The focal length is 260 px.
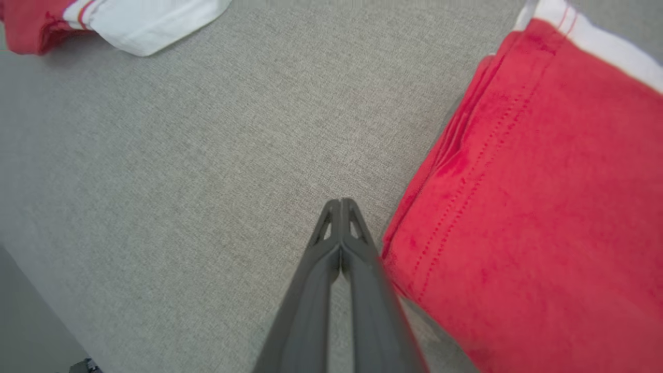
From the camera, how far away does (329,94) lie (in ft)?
0.556

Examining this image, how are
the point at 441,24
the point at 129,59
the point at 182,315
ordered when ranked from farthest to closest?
the point at 129,59 → the point at 441,24 → the point at 182,315

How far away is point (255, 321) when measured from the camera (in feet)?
0.479

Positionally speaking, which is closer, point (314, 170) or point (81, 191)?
point (314, 170)

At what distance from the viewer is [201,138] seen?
17.4cm

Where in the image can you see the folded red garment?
[528, 218]

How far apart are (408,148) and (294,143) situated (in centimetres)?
7.1

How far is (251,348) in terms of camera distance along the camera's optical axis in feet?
0.470

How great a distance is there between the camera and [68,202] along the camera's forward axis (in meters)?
0.184

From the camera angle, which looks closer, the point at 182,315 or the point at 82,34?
the point at 182,315

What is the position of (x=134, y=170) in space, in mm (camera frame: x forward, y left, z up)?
(177, 139, 11)

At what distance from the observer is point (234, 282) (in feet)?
0.498

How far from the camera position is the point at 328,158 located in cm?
15.9

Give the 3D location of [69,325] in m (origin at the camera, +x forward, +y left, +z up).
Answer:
(0.178, 0.194, -0.104)

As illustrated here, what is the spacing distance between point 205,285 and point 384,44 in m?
0.196

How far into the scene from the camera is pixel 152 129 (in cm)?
18.1

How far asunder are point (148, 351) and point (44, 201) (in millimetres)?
147

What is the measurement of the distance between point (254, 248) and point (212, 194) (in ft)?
0.150
